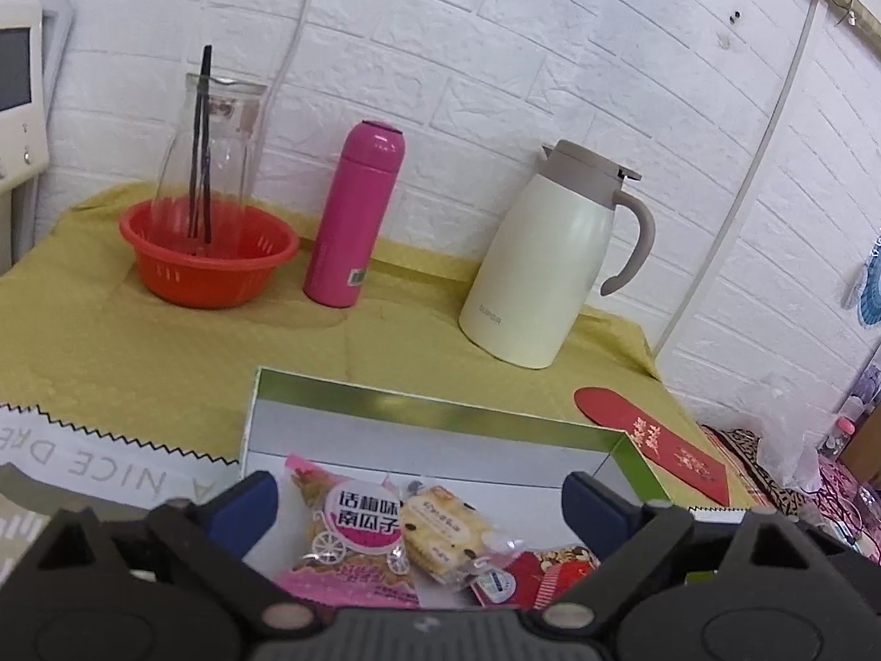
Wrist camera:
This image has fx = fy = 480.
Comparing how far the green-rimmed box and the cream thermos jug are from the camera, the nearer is the green-rimmed box.
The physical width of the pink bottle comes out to 6.0 cm.
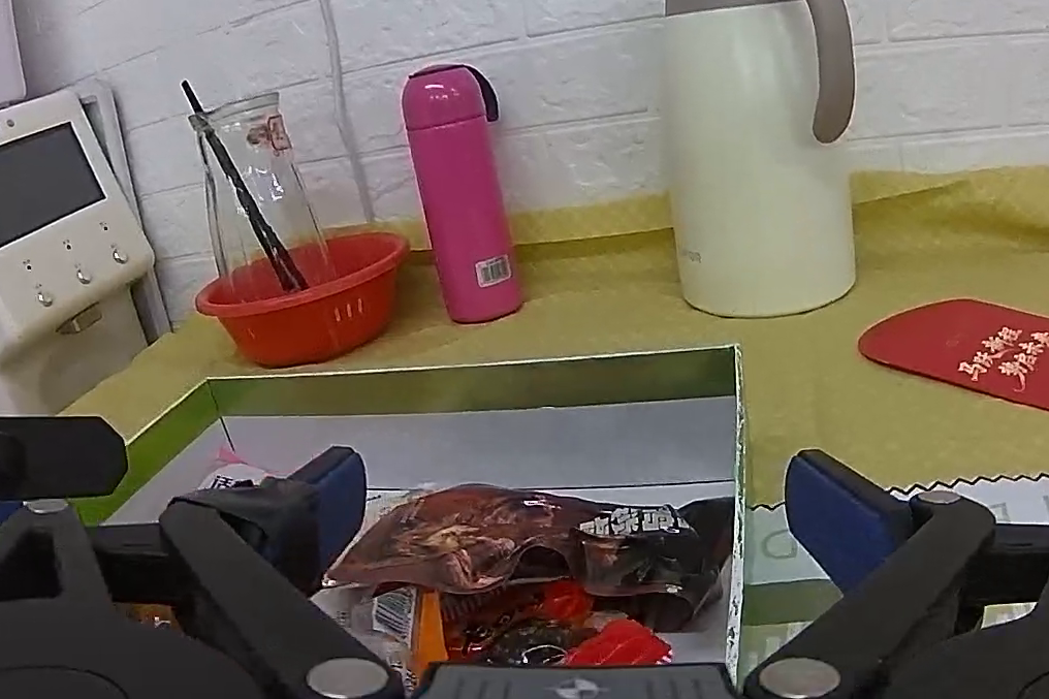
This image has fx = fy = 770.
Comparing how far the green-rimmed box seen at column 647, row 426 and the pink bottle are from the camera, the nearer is the green-rimmed box.
